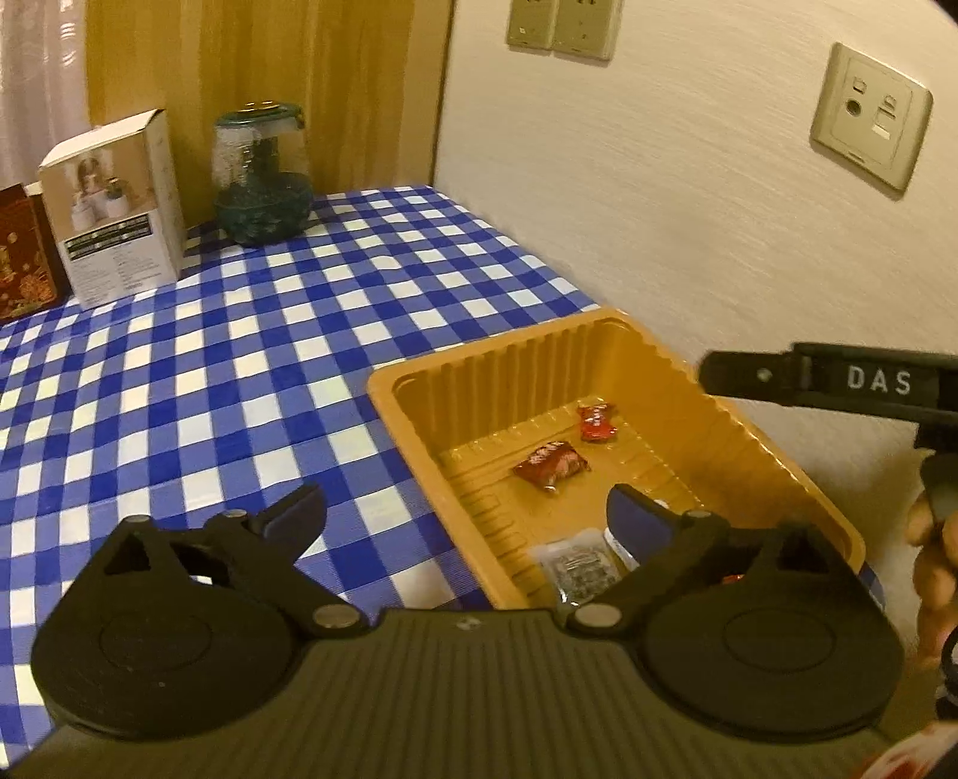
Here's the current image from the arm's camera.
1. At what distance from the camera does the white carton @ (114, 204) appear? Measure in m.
0.33 meters from the camera.
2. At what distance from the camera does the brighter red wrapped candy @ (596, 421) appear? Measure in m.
0.32 meters from the camera.
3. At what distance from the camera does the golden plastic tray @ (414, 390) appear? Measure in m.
0.27 meters from the camera.
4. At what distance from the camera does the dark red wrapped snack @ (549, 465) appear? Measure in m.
0.28 meters from the camera.
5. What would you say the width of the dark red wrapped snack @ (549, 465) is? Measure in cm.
Maybe 3 centimeters.
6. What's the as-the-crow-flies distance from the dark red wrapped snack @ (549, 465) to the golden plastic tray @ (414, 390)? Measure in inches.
Around 4 inches, point to point.
